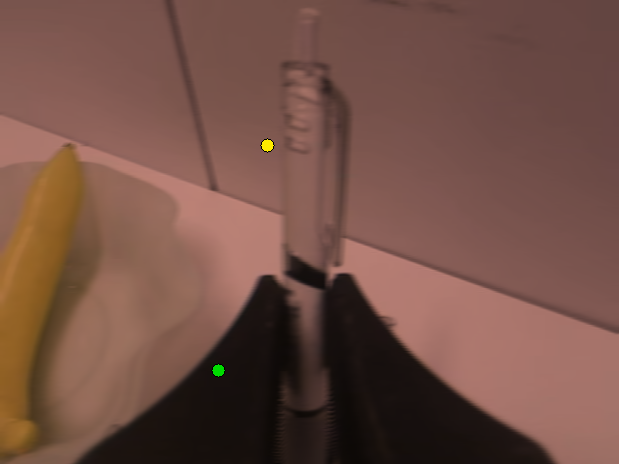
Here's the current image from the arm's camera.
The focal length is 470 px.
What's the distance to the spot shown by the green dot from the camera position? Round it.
3 in.
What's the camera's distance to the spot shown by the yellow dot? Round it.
12 in.
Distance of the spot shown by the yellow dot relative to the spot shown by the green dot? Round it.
9 in.
